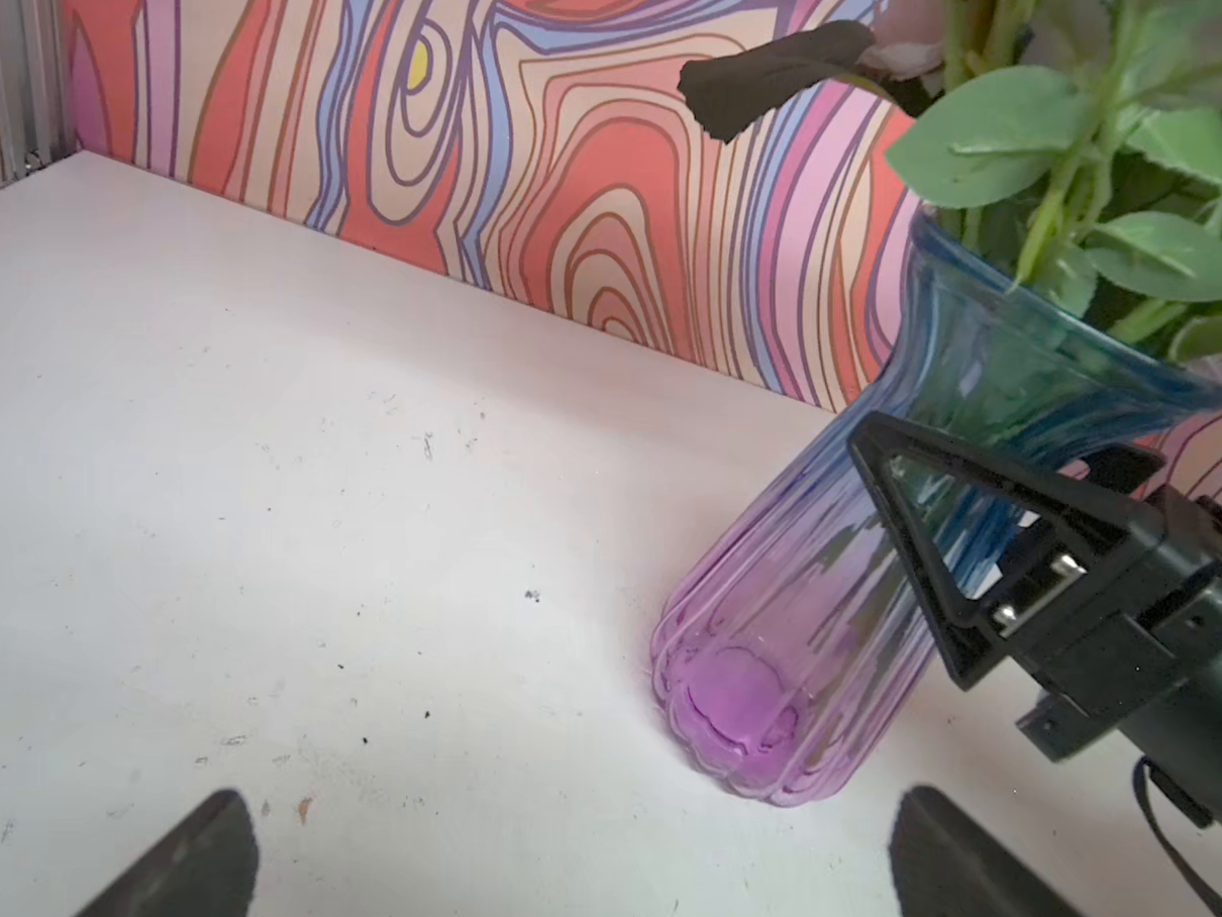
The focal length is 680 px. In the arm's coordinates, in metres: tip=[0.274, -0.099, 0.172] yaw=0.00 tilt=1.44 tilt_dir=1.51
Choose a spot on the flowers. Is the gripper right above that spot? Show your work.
Flowers: at (1067, 133)
Spot straight below the gripper: below the picture
Gap right in the picture ≈ 0.100 m
Gap up in the picture ≈ 0.136 m
Picture right, in the arm's axes = (cos(yaw), sin(yaw)) = (cos(0.00), sin(0.00)) = (1.000, 0.000)
Picture up, in the arm's axes = (-sin(yaw), cos(yaw)) = (0.000, 1.000)
Move = gap right · picture right + gap up · picture up = 0.100 · (1.000, 0.000) + 0.136 · (0.000, 1.000) = (0.100, 0.136) m
Goal = tip + move = (0.274, -0.099) + (0.100, 0.136) = (0.374, 0.037) m
Distance to move = √(0.100² + 0.136²) = 0.169 m
Lined up (within 0.02 m)? 0.169 ≥ 0.02, so no
